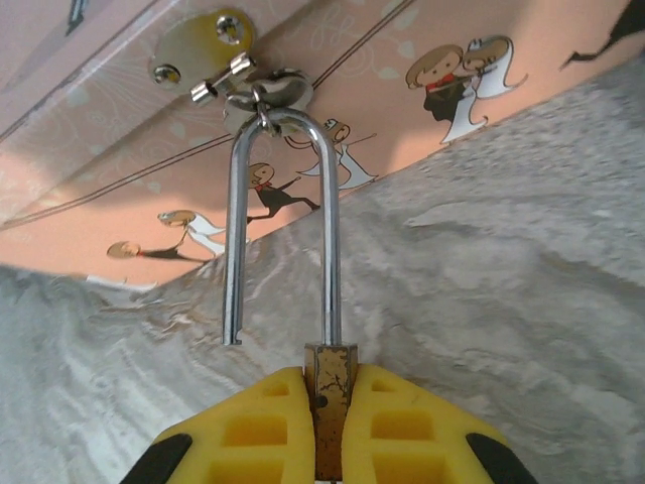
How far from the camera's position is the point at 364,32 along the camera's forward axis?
0.265 ft

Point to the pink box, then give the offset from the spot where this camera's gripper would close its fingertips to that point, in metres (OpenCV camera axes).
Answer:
[423,111], offset (0.027, -0.072, 0.015)

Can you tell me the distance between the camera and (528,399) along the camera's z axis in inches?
3.81

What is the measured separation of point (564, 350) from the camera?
0.10m

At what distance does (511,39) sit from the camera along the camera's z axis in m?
0.09

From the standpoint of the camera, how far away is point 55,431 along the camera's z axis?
18.3cm

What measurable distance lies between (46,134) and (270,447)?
0.254 feet

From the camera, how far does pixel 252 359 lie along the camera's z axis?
14.1cm

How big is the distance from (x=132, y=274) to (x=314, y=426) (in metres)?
0.11

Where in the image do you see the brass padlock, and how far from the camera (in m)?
(331, 371), 0.081 m

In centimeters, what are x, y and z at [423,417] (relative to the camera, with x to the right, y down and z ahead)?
(1.8, 3.1, 6.9)

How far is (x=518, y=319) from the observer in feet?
0.34

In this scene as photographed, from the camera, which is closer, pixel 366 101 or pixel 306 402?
pixel 306 402

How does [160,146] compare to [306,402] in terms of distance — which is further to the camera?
[160,146]

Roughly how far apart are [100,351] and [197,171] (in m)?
0.12

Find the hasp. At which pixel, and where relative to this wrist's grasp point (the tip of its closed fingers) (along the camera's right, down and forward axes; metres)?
(202, 45), offset (-0.023, -0.071, -0.022)

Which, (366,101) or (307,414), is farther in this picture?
(366,101)

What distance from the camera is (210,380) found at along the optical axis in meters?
0.15

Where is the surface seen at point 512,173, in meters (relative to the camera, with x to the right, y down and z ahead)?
(0.055, -0.020, 0.114)

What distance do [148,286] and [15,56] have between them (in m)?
0.10
